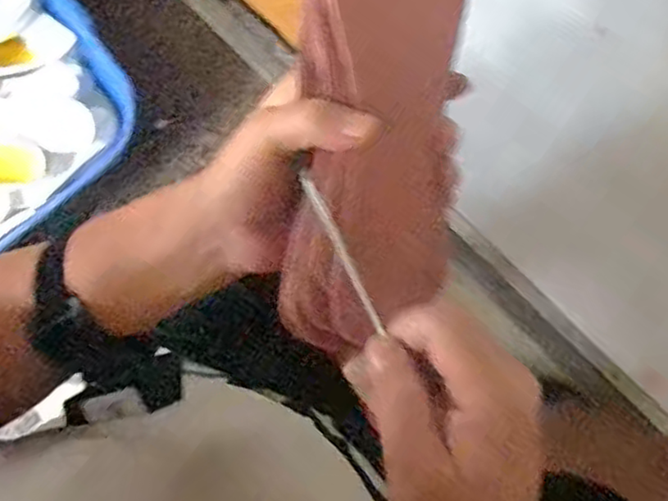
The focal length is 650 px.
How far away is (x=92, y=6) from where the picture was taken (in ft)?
3.52

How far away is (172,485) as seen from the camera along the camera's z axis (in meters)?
0.38

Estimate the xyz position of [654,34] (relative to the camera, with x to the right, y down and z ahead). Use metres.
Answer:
(0.242, -0.164, 0.454)

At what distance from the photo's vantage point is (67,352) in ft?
1.28

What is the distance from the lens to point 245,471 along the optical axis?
401 mm

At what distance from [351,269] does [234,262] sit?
0.08 meters

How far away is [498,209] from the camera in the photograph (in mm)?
485

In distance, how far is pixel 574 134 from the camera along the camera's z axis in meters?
0.47

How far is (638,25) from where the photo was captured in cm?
45.6

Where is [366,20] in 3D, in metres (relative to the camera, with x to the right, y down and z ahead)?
(0.017, -0.114, 0.302)

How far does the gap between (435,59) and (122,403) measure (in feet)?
0.86

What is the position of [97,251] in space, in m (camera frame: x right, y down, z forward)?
(-0.132, -0.004, 0.380)

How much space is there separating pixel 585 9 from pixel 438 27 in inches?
8.41

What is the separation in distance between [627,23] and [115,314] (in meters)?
0.41

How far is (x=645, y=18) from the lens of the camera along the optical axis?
0.45 meters

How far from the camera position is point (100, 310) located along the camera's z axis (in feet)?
1.27

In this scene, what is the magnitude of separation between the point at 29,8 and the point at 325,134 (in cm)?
101.7

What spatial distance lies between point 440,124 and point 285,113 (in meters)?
0.08
